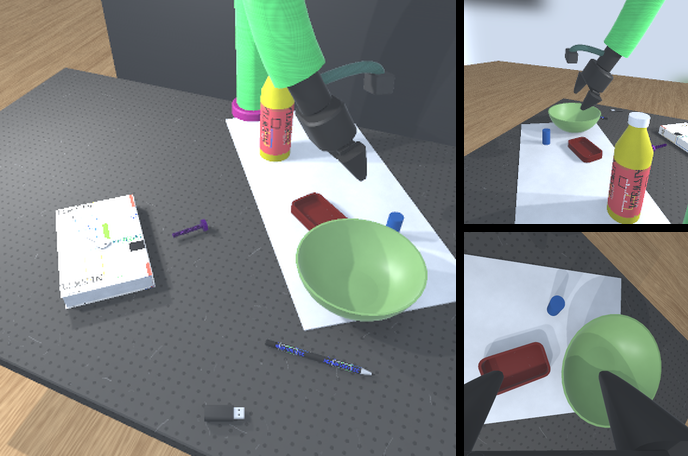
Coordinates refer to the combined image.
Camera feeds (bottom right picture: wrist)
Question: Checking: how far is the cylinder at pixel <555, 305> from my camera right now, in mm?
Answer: Approximately 189 mm.

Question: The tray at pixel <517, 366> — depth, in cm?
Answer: Approximately 20.9 cm.

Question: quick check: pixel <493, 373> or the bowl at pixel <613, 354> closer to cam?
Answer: Pixel <493, 373>.

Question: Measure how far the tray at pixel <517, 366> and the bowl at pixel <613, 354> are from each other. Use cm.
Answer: Approximately 17.6 cm.

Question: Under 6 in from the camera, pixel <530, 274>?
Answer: No.

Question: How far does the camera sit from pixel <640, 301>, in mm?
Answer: Approximately 290 mm.

